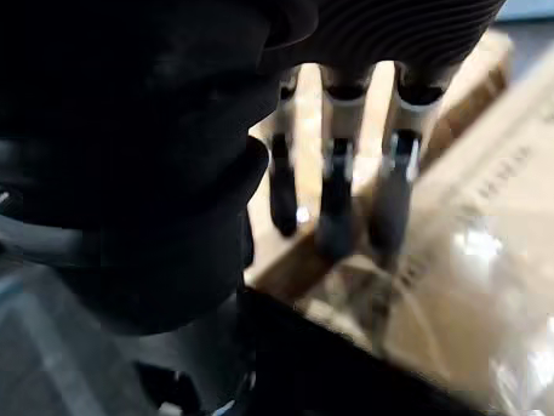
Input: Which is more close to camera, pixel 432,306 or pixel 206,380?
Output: pixel 206,380
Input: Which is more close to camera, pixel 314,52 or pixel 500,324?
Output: pixel 314,52
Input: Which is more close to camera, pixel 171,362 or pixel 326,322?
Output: pixel 171,362
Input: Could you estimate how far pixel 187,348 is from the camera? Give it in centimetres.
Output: about 8.3 centimeters
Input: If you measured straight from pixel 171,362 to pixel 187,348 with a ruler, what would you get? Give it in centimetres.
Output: about 0.5 centimeters
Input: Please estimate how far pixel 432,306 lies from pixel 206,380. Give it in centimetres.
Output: about 11.0 centimeters
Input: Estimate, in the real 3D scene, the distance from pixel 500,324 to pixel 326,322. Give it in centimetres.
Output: about 8.5 centimeters
